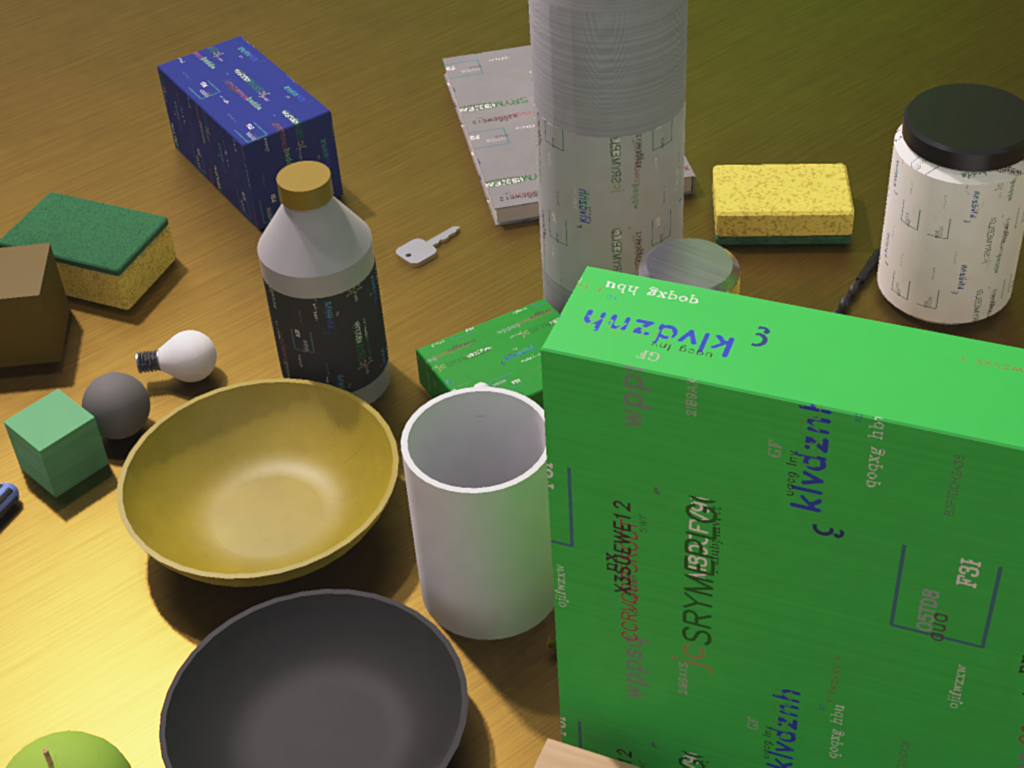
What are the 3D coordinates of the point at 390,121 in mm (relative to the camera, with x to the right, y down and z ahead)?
(-92, -199, 1198)

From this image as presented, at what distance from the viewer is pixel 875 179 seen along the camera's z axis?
3.635 ft

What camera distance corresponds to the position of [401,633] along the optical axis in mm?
802

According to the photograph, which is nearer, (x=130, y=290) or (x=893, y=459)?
(x=893, y=459)

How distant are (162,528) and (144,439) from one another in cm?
5.4

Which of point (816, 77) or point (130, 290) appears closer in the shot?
point (130, 290)

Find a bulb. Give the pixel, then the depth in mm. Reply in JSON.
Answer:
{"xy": [181, 357], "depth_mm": 963}

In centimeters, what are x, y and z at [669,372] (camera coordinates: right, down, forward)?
(5.7, -0.4, 57.5)

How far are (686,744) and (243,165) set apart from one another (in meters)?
0.54

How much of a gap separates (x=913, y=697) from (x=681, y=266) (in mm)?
276

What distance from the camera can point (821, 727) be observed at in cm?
67.4

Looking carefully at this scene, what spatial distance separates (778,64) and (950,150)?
0.35 meters

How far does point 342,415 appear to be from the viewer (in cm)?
91.4

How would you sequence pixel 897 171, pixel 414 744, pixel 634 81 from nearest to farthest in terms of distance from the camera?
pixel 414 744
pixel 634 81
pixel 897 171

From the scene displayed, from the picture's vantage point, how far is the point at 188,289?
1.06 meters

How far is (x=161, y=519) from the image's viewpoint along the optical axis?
877mm

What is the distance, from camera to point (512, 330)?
0.96 metres

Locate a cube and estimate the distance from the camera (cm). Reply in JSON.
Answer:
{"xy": [56, 442], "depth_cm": 89.6}

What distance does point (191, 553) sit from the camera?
865mm
